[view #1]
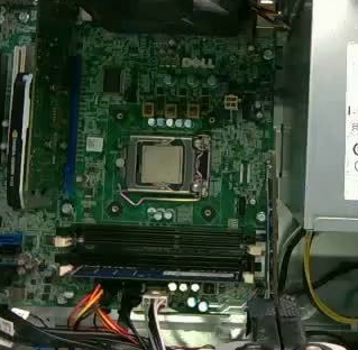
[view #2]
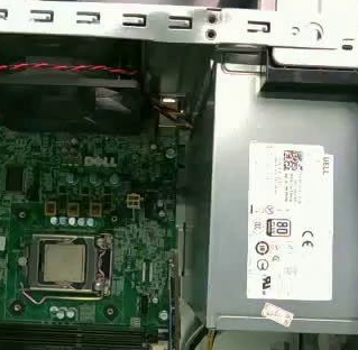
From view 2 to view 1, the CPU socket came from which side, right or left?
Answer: Left.
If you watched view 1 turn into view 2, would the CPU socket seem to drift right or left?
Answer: Left.
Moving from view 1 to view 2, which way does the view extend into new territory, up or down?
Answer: Up.
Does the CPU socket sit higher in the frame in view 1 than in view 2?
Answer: Yes.
